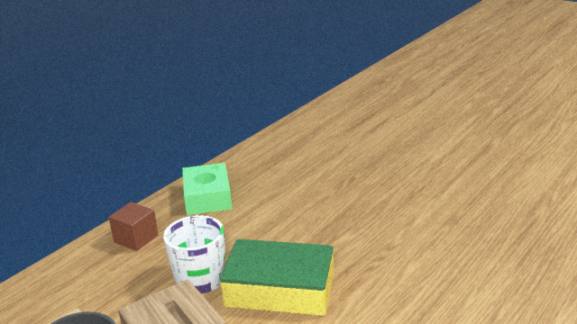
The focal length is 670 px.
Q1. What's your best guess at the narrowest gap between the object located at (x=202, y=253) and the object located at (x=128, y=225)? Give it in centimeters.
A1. 7 centimeters

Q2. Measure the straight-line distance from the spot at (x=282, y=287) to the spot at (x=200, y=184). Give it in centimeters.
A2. 24 centimeters

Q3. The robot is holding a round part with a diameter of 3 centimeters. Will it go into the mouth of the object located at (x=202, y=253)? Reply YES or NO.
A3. YES

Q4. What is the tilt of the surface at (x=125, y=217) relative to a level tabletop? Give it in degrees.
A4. 1 deg

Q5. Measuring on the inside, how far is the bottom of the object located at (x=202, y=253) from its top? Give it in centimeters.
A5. 6 centimeters

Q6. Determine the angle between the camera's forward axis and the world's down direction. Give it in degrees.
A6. 61 deg

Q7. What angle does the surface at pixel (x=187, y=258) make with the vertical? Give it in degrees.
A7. 2 deg

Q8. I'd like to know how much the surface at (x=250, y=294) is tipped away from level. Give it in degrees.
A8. 90 deg

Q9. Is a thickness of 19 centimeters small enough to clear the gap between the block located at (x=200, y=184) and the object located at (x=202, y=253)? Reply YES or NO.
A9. NO

